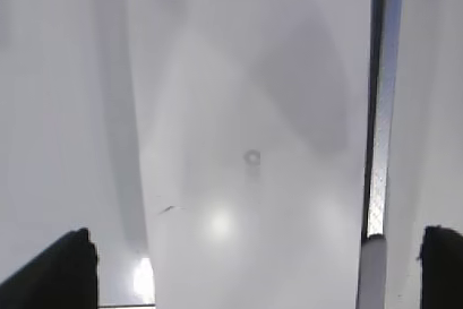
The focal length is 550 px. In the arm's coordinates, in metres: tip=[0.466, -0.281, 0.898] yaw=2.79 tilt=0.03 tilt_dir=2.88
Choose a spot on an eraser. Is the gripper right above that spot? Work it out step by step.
Eraser: pixel (251, 134)
Going straight down, the gripper lands at: (250, 181)
Offset right in the picture ≈ 0.001 m
Offset up in the picture ≈ 0.014 m
Picture right, in the arm's axes = (cos(yaw), sin(yaw)) = (cos(2.79), sin(2.79)) = (-0.939, 0.344)
Picture up, in the arm's axes = (-sin(yaw), cos(yaw)) = (-0.344, -0.939)
Move = offset right × picture right + offset up × picture up = 0.001 × (-0.939, 0.344) + 0.014 × (-0.344, -0.939) = (-0.006, -0.013) m
Goal = tip + move = (0.466, -0.281) + (-0.006, -0.013) = (0.460, -0.294) m
Length of the move = √((-0.006)² + (-0.013)²) = 0.014 m
Lined up (within 0.02 m)? 0.014 < 0.02, so yes
